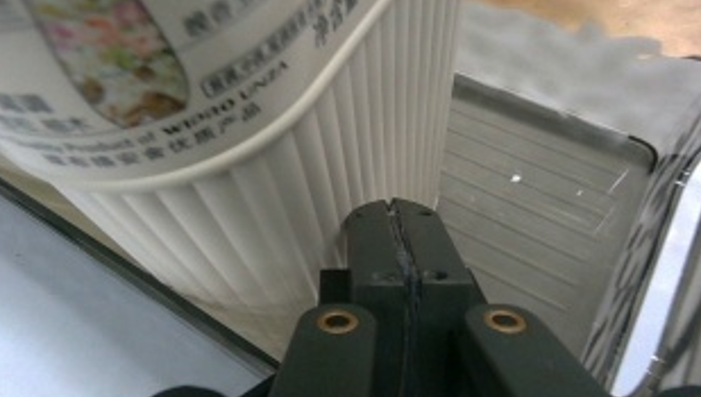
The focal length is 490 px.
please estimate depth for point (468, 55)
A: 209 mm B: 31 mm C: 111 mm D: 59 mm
A

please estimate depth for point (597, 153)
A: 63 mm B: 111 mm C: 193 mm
C

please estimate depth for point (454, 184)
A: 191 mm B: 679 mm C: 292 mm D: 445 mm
A

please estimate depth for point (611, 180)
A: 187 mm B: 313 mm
A

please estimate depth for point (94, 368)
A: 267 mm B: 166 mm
B

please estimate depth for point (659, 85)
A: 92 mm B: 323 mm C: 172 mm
C

